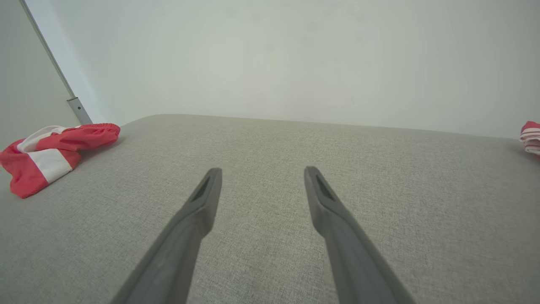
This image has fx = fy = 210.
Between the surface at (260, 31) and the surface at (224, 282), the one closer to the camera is the surface at (224, 282).
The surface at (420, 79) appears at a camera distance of 16.8 inches.
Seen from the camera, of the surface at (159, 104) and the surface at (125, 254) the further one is the surface at (159, 104).
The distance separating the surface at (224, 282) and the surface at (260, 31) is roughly 21.7 inches.
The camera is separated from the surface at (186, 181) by 10.8 inches.
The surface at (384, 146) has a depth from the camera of 11.6 inches.
